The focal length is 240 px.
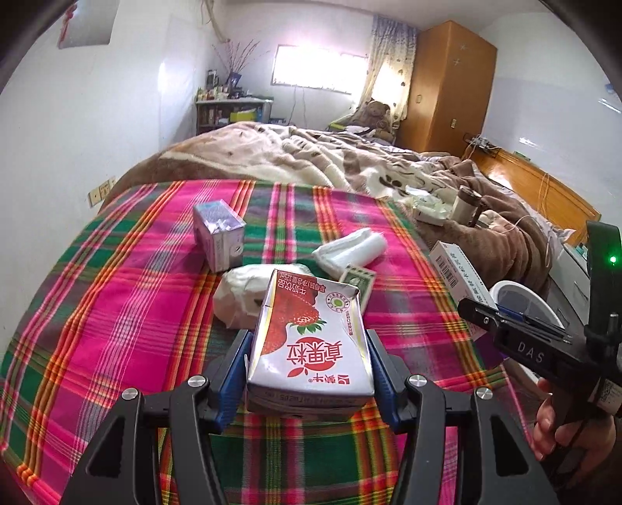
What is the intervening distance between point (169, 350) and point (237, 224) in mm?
136

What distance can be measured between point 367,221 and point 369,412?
0.990 feet

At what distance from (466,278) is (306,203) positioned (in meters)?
0.284

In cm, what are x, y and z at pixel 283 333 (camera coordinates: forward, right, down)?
(9.9, -1.0, 2.6)

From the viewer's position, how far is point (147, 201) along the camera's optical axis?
33.8 centimetres

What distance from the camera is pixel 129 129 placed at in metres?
0.993

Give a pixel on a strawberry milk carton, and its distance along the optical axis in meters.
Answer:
(311, 334), 0.101 meters

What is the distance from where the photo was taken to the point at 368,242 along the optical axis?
0.951 ft

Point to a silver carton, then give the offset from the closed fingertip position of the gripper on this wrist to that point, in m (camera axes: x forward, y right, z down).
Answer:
[218,233], offset (0.081, -0.085, -0.071)

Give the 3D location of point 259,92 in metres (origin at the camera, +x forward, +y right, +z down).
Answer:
(2.034, -0.533, -1.975)

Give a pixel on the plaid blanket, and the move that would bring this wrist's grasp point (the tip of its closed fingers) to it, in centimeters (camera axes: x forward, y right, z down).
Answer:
[136, 295], offset (6.8, -17.6, -1.1)

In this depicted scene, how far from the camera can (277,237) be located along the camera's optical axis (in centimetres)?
31.1

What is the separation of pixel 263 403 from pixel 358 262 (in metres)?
0.208

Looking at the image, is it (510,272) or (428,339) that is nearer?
(428,339)

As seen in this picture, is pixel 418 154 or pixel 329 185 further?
pixel 418 154

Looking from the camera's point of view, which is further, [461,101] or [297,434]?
[461,101]

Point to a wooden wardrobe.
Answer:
[451, 86]

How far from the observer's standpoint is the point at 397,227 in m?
0.387

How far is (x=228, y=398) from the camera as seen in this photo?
0.234 feet

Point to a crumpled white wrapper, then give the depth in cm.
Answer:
[241, 291], 18.3 cm

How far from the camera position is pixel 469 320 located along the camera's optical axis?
0.165m

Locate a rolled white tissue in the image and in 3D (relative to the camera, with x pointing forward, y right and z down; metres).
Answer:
[350,247], at (0.284, 0.050, -0.030)

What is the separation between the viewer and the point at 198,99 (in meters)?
1.699
